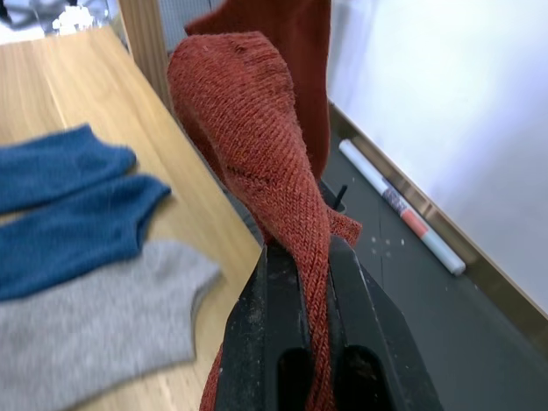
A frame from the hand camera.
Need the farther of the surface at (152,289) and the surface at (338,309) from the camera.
the surface at (152,289)

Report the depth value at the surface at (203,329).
23 cm

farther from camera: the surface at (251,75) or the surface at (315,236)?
the surface at (251,75)

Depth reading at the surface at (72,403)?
20 cm

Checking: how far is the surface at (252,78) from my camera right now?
9 cm

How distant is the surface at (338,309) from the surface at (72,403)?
21 cm

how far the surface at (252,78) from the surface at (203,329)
19 cm

